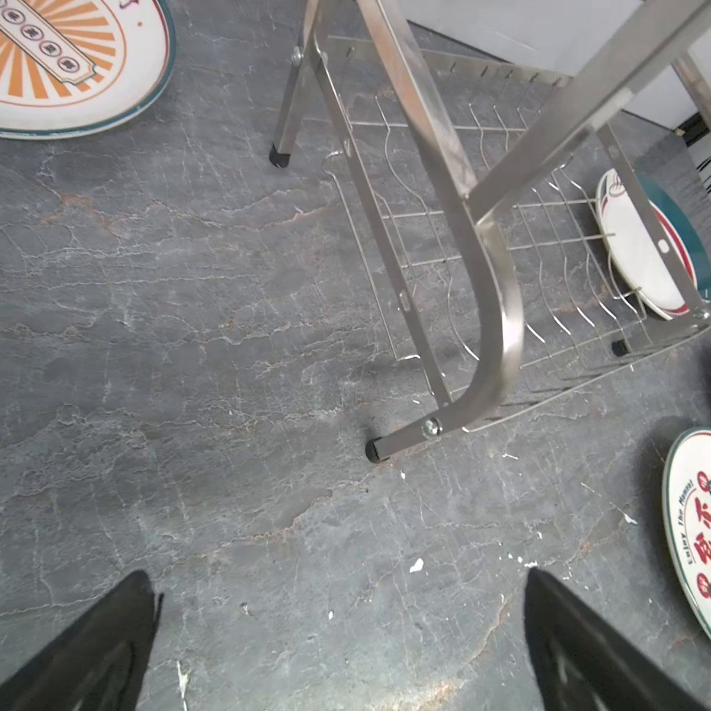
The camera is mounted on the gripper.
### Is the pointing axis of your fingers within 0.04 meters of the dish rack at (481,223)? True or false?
false

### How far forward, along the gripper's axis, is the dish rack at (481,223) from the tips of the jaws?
9.6 centimeters more.

